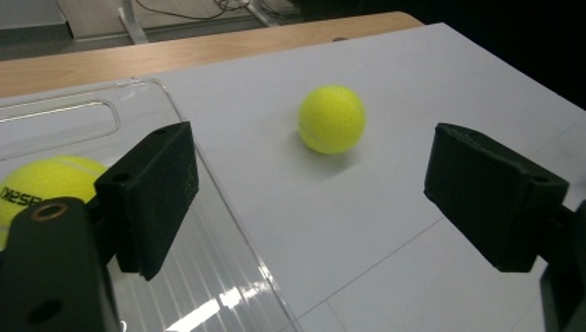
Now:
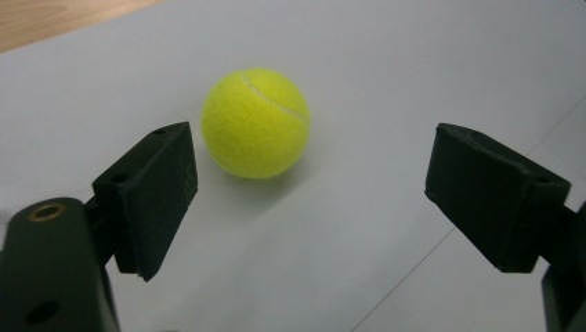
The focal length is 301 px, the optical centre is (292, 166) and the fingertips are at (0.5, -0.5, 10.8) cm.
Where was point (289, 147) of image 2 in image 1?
[352, 131]
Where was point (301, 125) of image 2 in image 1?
[362, 117]
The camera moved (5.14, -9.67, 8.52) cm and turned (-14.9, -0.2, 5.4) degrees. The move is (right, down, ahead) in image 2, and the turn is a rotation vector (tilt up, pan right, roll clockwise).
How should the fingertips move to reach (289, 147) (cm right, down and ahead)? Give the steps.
Same point in image 1: (352, 131)
Lens distortion: small
With the camera's turn undone = (352, 131) rotated by (14.9, 0.2, -5.4) degrees = (350, 41)
Parallax in y = 41 − 147 = -106 px
Pixels from centre = 41 − 166 = -125 px
Depth = (focal length × move down − pixels from centre × move ahead) / parallax = (301 × (-9.67) − (-125) × 8.52) / (-106) = (-2910.67 − (-1065)) / (-106) = -1845.67 / (-106) = 17.4 cm
Right of the camera = (x − centre x) × depth / focal length = (289 − 292) × 17.4 / 301 = -0.2 cm
Down from the camera = (y − centre y) × depth / focal length = (147 − 166) × 17.4 / 301 = -1.1 cm
Offset = (right, down, depth) − fingertips = (-0.2, -1.1, 17.4) − (0.5, -0.5, 10.8) = (-0.7, -0.6, 6.6) cm
Between the fingers? no
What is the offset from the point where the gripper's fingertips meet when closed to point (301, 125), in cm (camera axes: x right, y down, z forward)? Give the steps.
Same point in image 1: (362, 117)
Lens distortion: small
With the camera's turn undone = (362, 117) rotated by (14.9, 0.2, -5.4) degrees = (360, 24)
Parallax in y = 24 − 125 = -101 px
Pixels from centre = 24 − 166 = -142 px
Depth = (focal length × move down − pixels from centre × move ahead) / parallax = (301 × (-9.67) − (-142) × 8.52) / (-101) = (-2910.67 − (-1209.84)) / (-101) = -1700.83 / (-101) = 16.8 cm
Right of the camera = (x − centre x) × depth / focal length = (301 − 292) × 16.8 / 301 = 0.5 cm
Down from the camera = (y − centre y) × depth / focal length = (125 − 166) × 16.8 / 301 = -2.3 cm
Offset = (right, down, depth) − fingertips = (0.5, -2.3, 16.8) − (0.5, -0.5, 10.8) = (0.0, -1.8, 6.0) cm
Between the fingers? no
